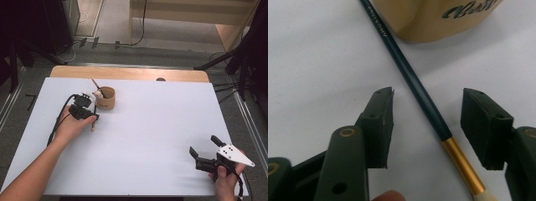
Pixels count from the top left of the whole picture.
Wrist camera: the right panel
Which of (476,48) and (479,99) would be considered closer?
(479,99)

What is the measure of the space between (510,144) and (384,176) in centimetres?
6.9

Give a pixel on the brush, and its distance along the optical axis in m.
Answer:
(422,98), 0.107 m

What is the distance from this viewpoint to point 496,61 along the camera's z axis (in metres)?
0.118

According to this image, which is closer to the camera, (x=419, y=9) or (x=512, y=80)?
(x=419, y=9)

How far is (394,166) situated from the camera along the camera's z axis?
0.105 meters

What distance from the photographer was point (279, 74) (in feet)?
0.367

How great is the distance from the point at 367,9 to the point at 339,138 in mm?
89

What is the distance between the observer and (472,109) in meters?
0.082

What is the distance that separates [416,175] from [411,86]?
0.171 feet

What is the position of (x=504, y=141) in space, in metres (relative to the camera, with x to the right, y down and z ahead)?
(0.040, 0.016, 0.069)

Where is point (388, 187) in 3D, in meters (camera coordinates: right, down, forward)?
(-0.007, 0.050, 0.103)

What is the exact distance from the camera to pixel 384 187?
103 millimetres

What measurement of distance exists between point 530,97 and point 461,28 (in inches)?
2.51

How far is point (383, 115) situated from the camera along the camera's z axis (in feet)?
0.238

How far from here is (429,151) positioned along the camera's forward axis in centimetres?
10.7

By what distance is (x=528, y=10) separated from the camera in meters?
0.124
